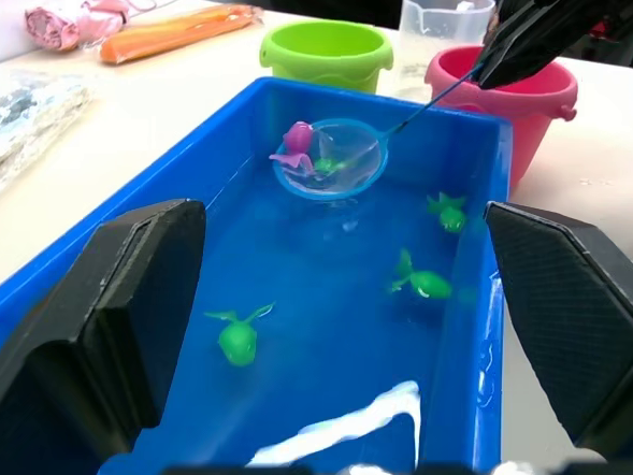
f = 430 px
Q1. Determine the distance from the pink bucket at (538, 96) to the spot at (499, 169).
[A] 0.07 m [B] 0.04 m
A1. A

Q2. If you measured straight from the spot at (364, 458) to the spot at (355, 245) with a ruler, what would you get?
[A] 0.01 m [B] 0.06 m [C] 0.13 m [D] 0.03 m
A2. C

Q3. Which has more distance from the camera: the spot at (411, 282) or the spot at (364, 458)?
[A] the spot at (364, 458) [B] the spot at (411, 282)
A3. B

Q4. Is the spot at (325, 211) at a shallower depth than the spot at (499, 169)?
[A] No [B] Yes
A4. A

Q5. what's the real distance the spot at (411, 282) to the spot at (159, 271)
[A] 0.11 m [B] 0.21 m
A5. B

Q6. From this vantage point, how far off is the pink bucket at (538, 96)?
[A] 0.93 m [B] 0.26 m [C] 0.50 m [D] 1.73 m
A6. B

